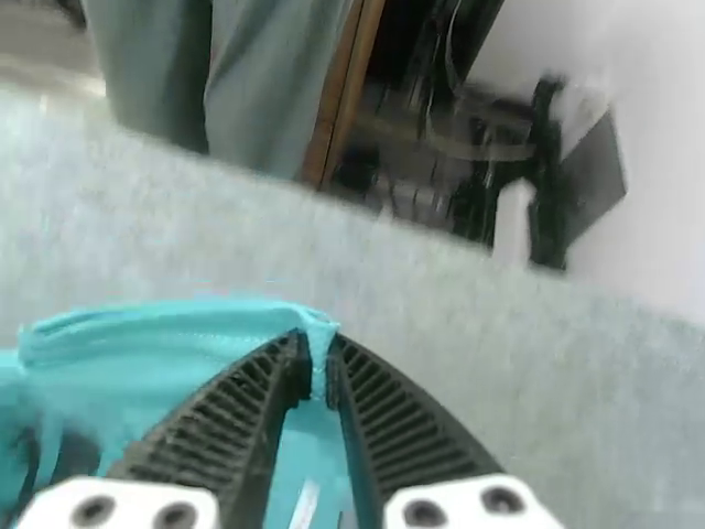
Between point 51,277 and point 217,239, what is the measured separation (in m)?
0.099

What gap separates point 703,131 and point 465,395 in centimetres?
78.4

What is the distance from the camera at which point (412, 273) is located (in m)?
0.345

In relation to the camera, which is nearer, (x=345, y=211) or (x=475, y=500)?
(x=475, y=500)

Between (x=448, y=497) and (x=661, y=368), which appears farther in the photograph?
(x=661, y=368)

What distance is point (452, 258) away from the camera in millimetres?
357

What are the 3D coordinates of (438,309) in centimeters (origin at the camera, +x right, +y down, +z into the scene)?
(6.2, 3.4, 33.5)

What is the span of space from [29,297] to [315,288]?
0.551 ft

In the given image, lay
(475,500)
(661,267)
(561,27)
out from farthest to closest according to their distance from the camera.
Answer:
(561,27) > (661,267) > (475,500)

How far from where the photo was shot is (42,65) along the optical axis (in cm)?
135.8

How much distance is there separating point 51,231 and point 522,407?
31.3cm

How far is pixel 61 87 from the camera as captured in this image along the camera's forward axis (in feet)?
4.374

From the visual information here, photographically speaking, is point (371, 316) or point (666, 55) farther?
point (666, 55)

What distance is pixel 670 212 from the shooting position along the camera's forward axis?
84.8 cm

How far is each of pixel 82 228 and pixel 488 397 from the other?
0.276 m

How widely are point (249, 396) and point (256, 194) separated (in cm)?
26.6

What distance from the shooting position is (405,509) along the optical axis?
73 mm

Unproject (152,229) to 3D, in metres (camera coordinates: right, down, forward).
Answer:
(-0.126, -0.019, 0.326)

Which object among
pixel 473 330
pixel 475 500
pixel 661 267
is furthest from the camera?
pixel 661 267

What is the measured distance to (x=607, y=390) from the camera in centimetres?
32.8

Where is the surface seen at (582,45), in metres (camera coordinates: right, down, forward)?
(0.619, -0.559, 1.319)

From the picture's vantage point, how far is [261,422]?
94 mm

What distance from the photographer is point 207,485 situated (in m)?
0.079
